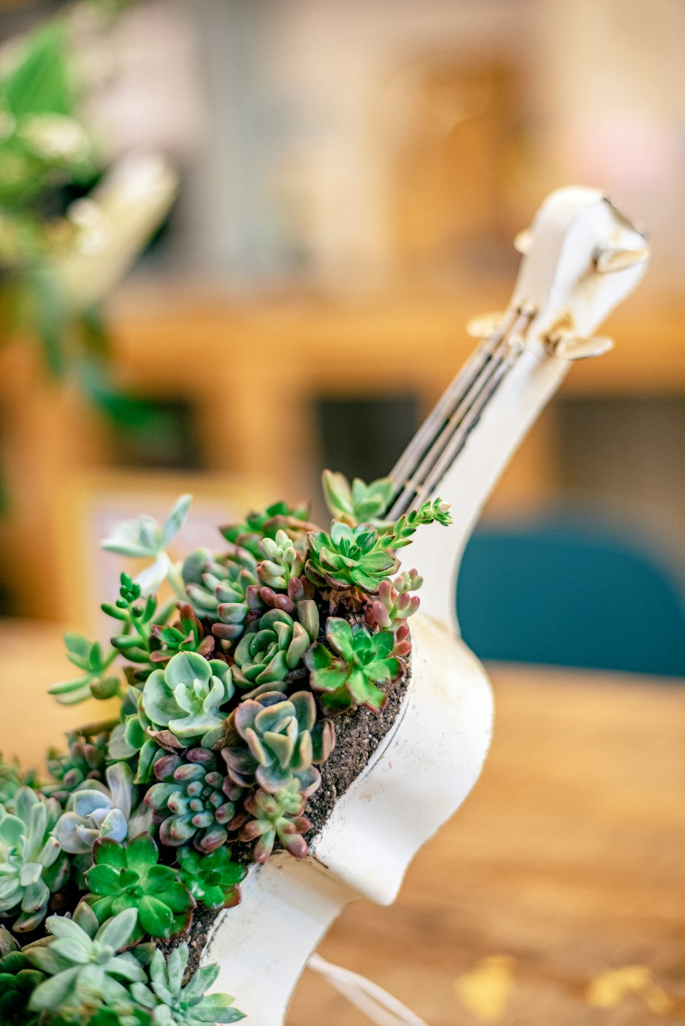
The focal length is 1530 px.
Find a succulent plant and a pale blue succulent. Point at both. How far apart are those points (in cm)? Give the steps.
Succulent plant: at (365, 549), depth: about 55.6 cm
Pale blue succulent: at (85, 962), depth: about 52.6 cm
Offset across the image: about 17.2 cm
Depth offset = 55.6 - 52.6 = 3.0 cm
Total distance = sqrt(offset across the image^2 + depth offset^2) = sqrt(17.2^2 + 3.0^2) = 17.5 cm
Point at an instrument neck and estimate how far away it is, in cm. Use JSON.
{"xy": [472, 449], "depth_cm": 63.2}
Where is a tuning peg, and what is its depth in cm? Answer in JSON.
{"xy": [577, 346], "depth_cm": 61.8}
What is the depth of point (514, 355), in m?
0.631
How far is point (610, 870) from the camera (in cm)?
83.6
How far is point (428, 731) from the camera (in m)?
0.578
